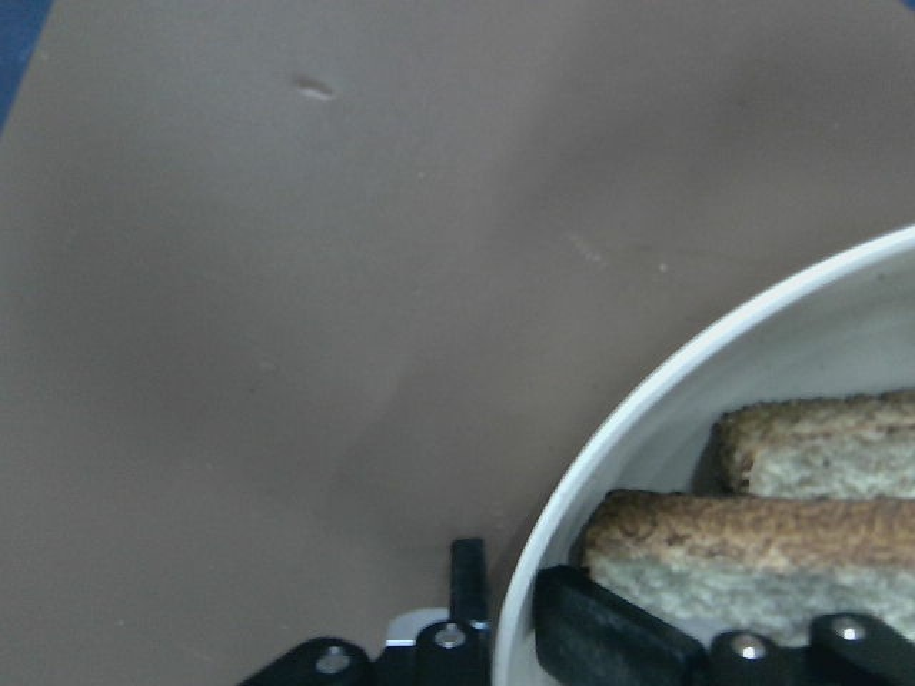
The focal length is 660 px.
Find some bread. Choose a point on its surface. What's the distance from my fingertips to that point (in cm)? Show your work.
Where the fingertips would meet: pixel (512, 583), depth ~ 16.0 cm
Bread: pixel (849, 446), depth ~ 14.3 cm
Forward = object depth - fingertip depth = 14.3 - 16.0 = -1.7 cm
Right of the fingertips ~ 7.2 cm
Down from the fingertips ~ -3.6 cm
Total distance = sqrt(forward**2 + right**2 + down**2) = sqrt((-1.7)**2 + 7.2**2 + (-3.6)**2) = 8.2 cm
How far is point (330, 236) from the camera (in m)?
0.128
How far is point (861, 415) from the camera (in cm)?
14.4
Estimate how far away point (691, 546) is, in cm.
14.3
